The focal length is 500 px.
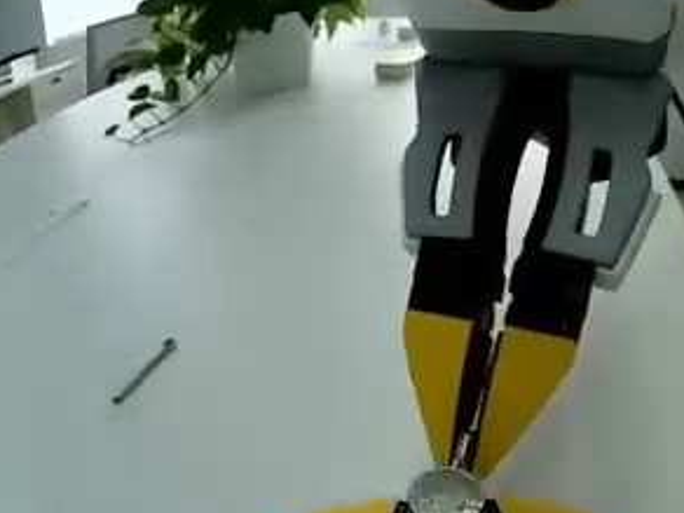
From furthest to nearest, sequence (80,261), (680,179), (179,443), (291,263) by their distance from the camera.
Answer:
1. (680,179)
2. (80,261)
3. (291,263)
4. (179,443)

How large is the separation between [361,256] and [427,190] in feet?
0.60

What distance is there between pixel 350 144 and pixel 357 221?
0.18 m

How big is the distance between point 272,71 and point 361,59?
277mm

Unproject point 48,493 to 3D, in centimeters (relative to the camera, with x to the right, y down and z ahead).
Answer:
(-14.9, 10.8, 19.0)

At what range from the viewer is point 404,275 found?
1.003ft

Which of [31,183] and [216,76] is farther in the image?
[216,76]

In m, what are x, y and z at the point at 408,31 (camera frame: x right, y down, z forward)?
(0.157, -0.602, 1.223)

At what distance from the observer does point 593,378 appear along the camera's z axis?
21.3 cm

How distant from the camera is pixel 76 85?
109.62 inches

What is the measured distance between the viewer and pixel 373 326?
26.9 centimetres

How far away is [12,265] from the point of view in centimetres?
39.0

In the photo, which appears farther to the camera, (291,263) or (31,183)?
(31,183)

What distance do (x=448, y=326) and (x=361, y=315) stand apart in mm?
145

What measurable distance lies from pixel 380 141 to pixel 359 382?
1.120 feet

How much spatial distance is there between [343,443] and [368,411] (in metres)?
0.02

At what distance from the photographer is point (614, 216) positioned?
0.396ft

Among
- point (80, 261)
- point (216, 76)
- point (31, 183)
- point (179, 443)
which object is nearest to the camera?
point (179, 443)

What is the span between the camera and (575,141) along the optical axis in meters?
0.13

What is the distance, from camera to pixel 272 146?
543 mm

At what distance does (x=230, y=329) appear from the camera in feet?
0.92

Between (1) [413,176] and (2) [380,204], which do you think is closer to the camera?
(1) [413,176]

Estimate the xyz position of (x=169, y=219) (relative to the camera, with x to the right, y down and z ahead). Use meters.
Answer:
(-0.152, -0.033, 0.417)
